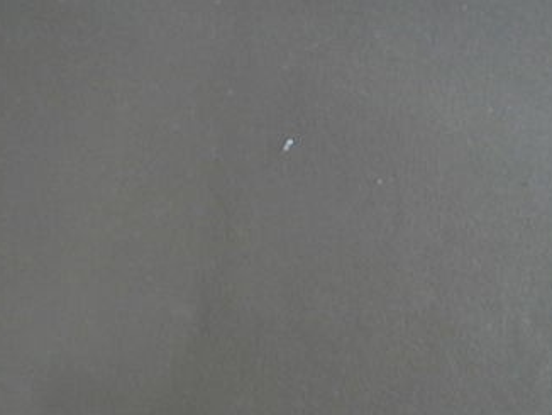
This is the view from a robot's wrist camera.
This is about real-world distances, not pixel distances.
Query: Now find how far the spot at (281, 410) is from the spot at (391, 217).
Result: about 0.051 m
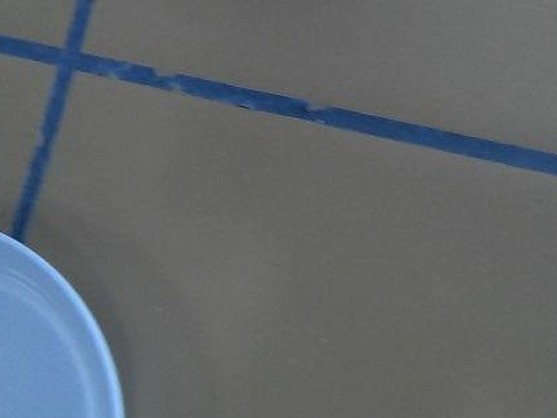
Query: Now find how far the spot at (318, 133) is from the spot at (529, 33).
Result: about 0.114 m
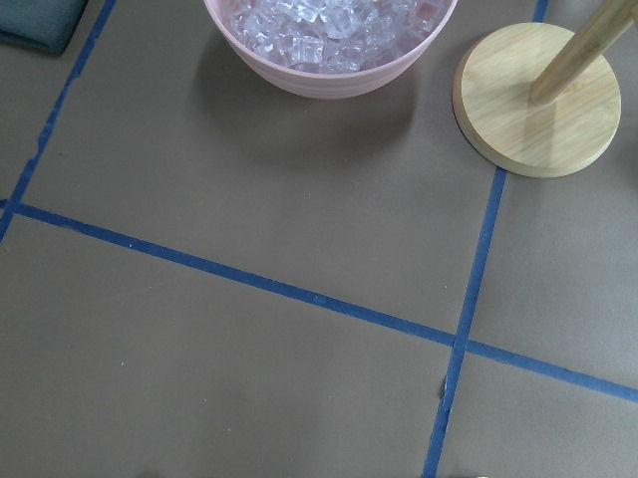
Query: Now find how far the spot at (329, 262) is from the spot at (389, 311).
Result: about 0.065 m
